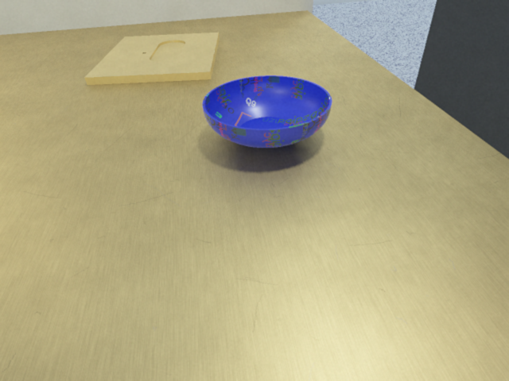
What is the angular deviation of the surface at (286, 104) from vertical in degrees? roughly 56 degrees
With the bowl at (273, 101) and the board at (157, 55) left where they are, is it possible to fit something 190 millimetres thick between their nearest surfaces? no
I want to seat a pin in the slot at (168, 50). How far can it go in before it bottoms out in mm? roughly 4 millimetres
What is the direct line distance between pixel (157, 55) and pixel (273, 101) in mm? roughly 253 millimetres
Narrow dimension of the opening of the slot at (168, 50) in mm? roughly 44 millimetres
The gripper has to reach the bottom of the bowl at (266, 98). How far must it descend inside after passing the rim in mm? roughly 33 millimetres
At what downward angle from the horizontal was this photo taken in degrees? roughly 38 degrees
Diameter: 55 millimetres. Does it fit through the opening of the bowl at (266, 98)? yes
